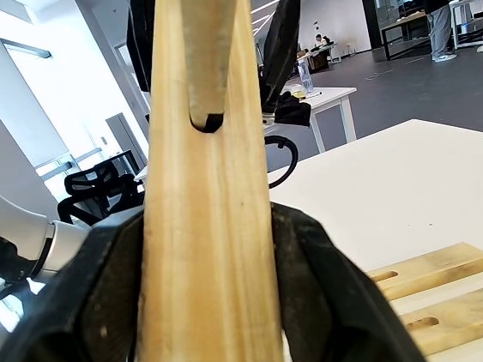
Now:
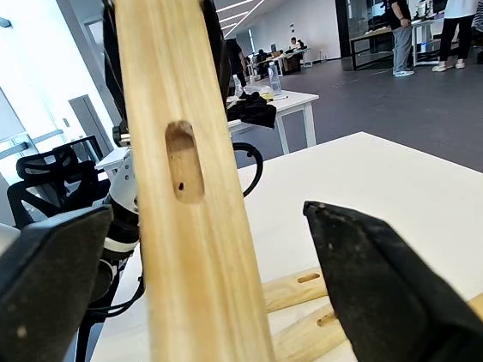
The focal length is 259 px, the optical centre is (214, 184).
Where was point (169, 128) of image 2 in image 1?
moved
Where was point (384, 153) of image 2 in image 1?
[445, 138]
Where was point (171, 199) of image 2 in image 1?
moved
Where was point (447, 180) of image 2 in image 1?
out of view
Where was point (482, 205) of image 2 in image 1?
out of view
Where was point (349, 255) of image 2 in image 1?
on the gripper
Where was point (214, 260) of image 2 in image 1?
moved
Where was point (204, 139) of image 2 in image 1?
moved
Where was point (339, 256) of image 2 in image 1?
on the gripper
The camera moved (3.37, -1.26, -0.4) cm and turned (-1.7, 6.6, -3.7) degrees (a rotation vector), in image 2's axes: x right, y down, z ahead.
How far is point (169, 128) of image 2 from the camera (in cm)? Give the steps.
Same point in image 1: it moved, so can't triangulate
Depth by eye ≈ 9.0 cm
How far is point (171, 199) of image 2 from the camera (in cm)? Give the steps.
Same point in image 1: it moved, so can't triangulate
Depth by eye ≈ 8.4 cm
